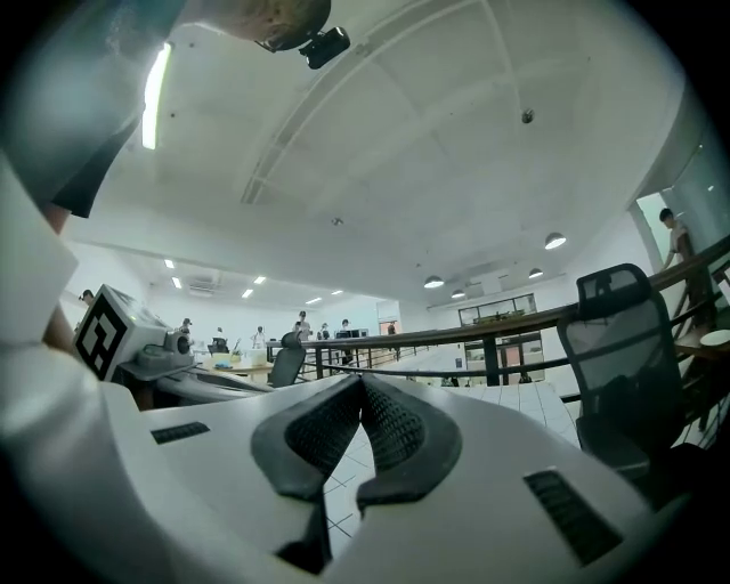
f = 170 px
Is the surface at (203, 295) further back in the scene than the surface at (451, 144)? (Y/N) Y
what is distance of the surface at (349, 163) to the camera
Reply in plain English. It's 240 cm away.
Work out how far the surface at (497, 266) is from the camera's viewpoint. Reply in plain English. It's 492 cm away.
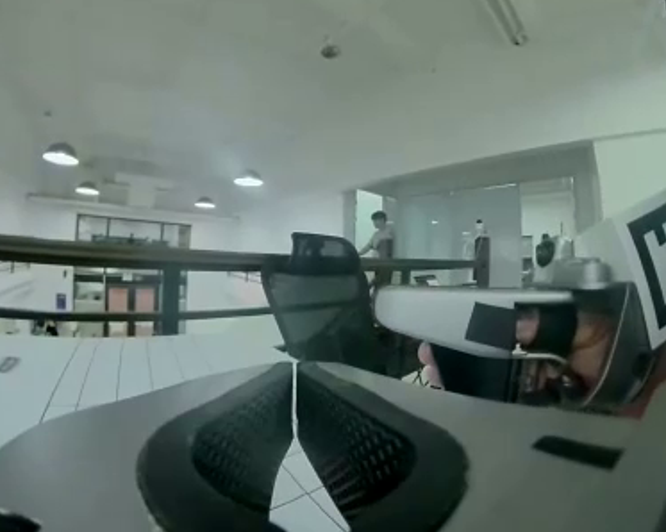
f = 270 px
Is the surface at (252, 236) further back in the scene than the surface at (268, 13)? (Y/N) Y
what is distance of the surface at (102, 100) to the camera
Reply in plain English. It's 274 cm away.
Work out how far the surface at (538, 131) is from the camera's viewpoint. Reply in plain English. It's 230 cm away.
